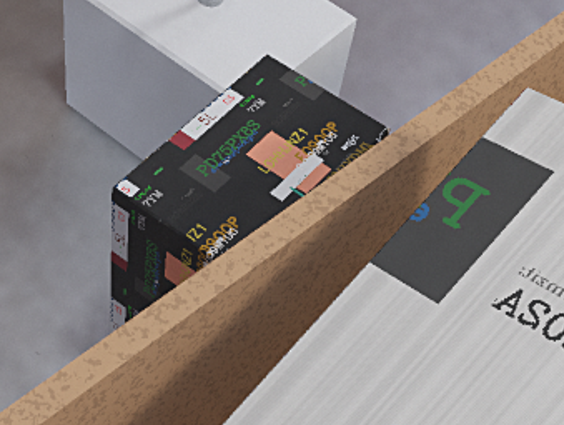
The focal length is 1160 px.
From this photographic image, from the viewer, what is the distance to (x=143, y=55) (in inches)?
22.50

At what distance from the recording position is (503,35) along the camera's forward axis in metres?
0.730

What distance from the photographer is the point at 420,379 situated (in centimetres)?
28.5

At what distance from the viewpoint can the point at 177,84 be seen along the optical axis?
0.567m

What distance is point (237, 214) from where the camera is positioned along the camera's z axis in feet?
1.373

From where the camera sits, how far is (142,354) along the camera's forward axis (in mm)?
303

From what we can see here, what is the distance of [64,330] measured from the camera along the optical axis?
1.828 ft
